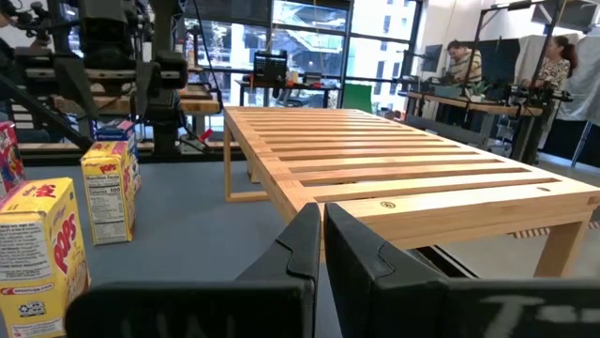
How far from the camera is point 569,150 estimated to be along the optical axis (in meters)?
2.631

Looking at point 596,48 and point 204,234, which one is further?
point 596,48

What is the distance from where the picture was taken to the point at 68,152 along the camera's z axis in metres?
0.649

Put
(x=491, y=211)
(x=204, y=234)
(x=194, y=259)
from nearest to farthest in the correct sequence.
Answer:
(x=491, y=211)
(x=194, y=259)
(x=204, y=234)

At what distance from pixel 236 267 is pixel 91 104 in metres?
0.246

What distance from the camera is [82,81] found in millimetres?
343

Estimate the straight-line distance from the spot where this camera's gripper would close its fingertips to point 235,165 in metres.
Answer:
0.562

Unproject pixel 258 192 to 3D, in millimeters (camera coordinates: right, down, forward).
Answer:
(-69, 45, 526)

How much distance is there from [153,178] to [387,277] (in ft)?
1.901

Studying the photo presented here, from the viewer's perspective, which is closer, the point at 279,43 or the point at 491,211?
the point at 491,211

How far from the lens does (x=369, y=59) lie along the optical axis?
11.491ft

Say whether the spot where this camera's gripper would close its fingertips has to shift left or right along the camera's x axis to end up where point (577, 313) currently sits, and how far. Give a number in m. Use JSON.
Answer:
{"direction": "right", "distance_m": 0.022}

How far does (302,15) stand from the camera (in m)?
3.036

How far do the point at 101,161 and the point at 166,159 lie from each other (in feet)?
1.152

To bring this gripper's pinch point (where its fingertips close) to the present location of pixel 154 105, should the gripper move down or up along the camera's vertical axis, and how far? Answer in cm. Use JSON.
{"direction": "up", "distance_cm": 15.2}

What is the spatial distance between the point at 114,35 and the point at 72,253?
0.282 meters

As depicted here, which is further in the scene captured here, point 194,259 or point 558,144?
point 558,144

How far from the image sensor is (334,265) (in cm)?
8.6

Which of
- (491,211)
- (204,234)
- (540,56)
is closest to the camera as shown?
(491,211)

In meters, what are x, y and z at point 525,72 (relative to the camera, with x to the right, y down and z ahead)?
(1.572, -0.650, 2.086)

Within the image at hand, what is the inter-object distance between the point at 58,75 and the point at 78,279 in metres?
0.248

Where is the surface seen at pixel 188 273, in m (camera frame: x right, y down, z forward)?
(-0.122, 0.119, 0.337)

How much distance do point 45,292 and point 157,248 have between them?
18.2 centimetres

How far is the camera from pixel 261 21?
2856 mm

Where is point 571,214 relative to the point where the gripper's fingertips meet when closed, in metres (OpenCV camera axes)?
(0.182, 0.015, 0.103)

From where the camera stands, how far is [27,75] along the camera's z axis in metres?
0.349

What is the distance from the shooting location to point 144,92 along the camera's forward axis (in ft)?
1.260
